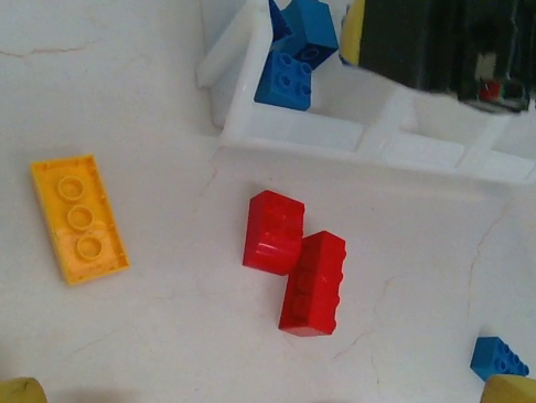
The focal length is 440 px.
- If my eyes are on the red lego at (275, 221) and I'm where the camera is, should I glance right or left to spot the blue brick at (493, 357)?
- Right
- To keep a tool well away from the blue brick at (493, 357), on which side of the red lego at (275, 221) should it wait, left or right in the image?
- Left
